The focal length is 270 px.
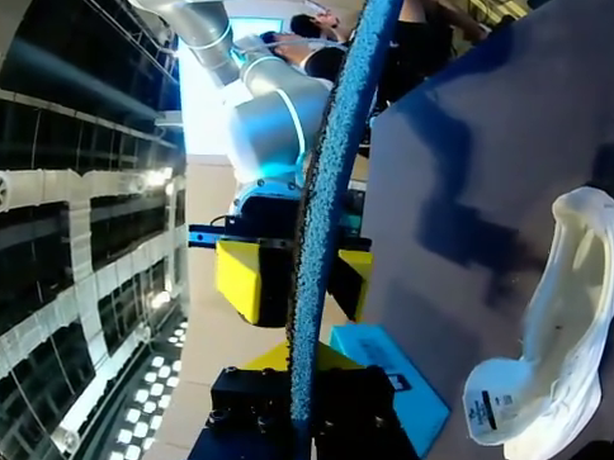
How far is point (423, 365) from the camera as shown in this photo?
44.9 cm

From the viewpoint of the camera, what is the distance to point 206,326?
7.929 ft

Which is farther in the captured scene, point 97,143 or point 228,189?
point 97,143

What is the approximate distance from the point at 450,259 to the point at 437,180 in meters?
0.168

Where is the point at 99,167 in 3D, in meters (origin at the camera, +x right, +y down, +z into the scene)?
(-4.410, -1.375, 4.364)

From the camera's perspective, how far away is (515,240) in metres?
0.283

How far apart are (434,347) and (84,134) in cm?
608.8

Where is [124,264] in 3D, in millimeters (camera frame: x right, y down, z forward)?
(-4444, 801, 5438)

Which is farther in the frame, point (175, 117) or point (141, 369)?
point (175, 117)

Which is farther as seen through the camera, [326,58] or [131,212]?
[131,212]

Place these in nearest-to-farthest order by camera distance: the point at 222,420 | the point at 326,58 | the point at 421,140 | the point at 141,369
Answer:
1. the point at 222,420
2. the point at 421,140
3. the point at 326,58
4. the point at 141,369

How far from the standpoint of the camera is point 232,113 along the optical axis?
0.311 metres

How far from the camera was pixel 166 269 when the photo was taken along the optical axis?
24.112ft

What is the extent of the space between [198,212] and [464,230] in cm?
220.9

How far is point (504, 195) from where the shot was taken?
12.21 inches

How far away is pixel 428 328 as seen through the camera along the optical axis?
1.523ft

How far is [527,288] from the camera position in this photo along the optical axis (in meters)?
0.249

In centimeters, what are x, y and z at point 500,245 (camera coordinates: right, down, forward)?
(27.7, 1.9, 31.2)

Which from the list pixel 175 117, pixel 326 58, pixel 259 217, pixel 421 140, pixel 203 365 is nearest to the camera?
pixel 259 217

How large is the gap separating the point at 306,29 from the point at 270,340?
257.0cm

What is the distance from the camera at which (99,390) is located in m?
3.662

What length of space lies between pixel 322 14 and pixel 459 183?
52.00 inches

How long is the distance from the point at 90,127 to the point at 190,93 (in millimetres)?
4535
